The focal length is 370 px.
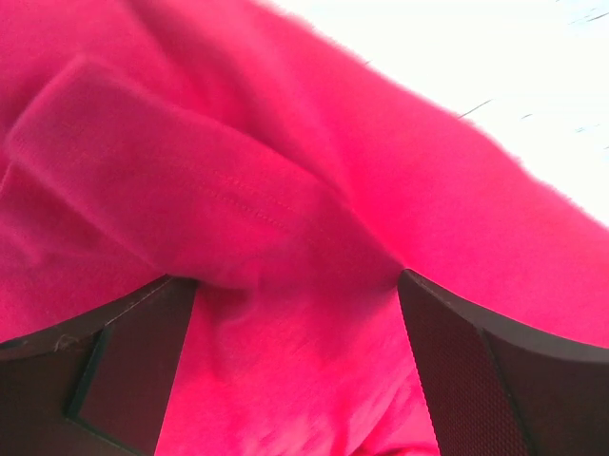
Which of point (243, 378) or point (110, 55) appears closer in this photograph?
point (110, 55)

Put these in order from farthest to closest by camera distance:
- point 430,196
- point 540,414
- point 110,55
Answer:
point 430,196 > point 110,55 > point 540,414

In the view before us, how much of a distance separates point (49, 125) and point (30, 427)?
88 mm

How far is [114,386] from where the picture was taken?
86mm

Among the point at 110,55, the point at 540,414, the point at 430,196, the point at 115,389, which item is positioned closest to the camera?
the point at 540,414

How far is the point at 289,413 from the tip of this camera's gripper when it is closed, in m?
0.06

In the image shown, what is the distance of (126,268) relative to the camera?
0.430 feet

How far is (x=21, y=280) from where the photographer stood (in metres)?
0.13

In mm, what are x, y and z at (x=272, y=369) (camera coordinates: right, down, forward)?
(-10, 55, 149)

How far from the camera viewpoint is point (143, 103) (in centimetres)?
11.6

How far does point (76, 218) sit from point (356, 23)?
12.0 centimetres

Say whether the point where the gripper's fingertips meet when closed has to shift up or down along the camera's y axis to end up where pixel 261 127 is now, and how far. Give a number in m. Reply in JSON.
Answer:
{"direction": "up", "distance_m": 0.053}

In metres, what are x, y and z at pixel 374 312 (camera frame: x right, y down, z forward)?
(0.031, 0.032, 0.149)

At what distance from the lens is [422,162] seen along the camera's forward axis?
143mm

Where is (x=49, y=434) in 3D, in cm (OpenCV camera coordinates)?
(-4.5, 3.7, 6.7)

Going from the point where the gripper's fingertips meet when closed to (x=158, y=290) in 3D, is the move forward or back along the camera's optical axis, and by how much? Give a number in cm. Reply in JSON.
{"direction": "back", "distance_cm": 3.5}

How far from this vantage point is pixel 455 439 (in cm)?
9.5

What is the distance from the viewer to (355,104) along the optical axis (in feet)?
0.45

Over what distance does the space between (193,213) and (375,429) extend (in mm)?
130

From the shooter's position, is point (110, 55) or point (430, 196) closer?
point (110, 55)

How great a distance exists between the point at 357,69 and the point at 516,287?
112 mm

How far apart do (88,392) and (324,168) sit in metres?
0.10

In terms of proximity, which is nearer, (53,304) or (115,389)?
(115,389)

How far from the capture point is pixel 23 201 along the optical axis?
119 mm

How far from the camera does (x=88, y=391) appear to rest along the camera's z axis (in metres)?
0.08

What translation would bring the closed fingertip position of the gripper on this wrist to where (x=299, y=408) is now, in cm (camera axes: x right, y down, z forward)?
(0.2, 5.6, 0.6)

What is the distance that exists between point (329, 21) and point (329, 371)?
13.5 cm
